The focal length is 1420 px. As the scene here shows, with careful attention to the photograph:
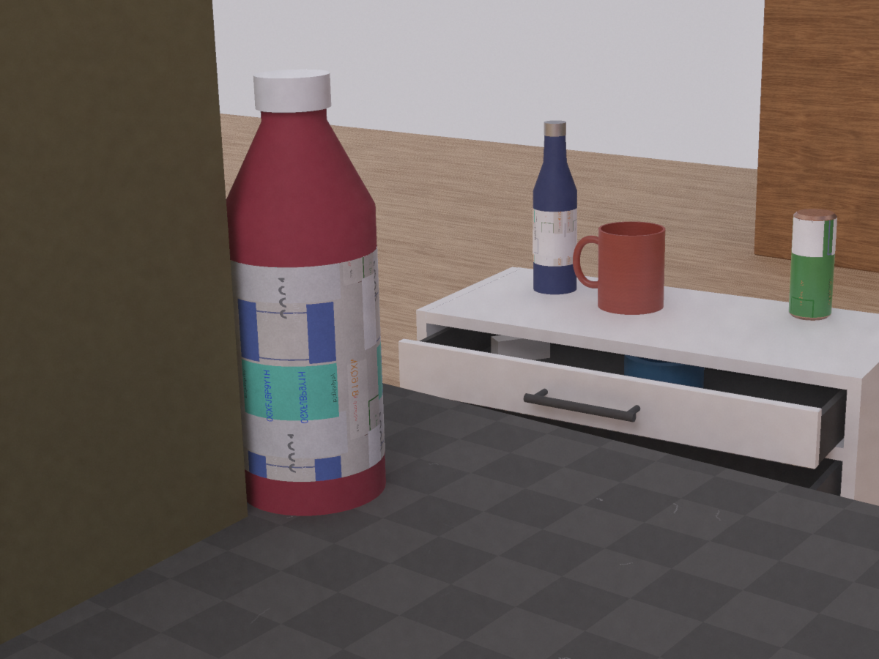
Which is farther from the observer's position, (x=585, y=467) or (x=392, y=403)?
(x=392, y=403)

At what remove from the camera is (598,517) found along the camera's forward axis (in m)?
0.568

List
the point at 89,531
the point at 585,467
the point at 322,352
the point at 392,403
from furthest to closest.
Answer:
the point at 392,403, the point at 585,467, the point at 322,352, the point at 89,531

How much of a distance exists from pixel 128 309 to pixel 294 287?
7.0cm

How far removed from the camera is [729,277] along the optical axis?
12.142 feet

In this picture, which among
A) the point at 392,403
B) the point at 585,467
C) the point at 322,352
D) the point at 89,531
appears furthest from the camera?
the point at 392,403

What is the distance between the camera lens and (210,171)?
53.0 cm

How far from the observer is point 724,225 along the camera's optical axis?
14.080ft

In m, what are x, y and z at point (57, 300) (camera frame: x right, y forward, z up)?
(-0.129, 0.479, 0.010)

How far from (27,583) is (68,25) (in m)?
0.189

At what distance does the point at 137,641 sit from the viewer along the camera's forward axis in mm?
480

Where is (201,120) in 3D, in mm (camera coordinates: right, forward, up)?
(-88, 522, 77)

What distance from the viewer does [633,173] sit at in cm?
513.3

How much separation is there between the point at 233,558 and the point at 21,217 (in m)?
0.158

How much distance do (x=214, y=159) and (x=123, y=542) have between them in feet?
0.479

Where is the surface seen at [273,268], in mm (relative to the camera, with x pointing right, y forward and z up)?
(-64, 547, 24)

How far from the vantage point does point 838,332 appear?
173.2 centimetres

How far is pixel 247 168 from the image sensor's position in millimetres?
554

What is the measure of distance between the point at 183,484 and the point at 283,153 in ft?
0.436

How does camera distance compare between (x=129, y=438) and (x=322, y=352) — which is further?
(x=322, y=352)

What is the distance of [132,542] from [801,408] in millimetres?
1126

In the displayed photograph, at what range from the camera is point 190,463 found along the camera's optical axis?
54.5 centimetres
